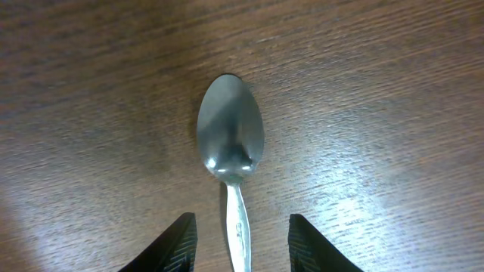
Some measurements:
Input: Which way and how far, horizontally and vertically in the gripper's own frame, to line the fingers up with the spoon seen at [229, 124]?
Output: 0.4 centimeters left / 3.3 centimeters up
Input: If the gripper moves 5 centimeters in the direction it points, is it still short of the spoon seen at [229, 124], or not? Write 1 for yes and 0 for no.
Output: 0
